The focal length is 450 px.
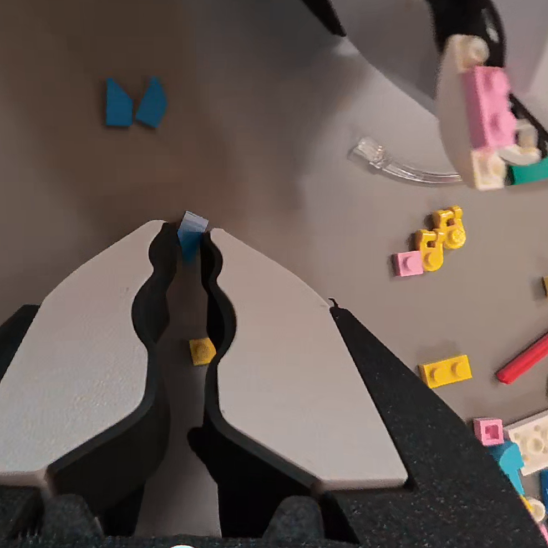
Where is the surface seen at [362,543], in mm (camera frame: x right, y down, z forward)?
(10, 33, 60)

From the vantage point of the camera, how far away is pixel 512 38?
98 millimetres

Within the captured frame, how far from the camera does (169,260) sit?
0.12 m

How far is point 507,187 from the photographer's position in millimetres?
179

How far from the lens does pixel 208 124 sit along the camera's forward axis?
148 millimetres

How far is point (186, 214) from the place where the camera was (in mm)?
140

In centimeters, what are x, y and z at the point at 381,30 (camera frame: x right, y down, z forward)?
(2.4, -6.1, 11.8)

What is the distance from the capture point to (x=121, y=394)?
7.1 centimetres

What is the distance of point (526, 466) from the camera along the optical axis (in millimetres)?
175

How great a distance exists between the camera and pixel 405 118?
0.553 ft

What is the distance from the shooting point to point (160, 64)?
0.14 meters
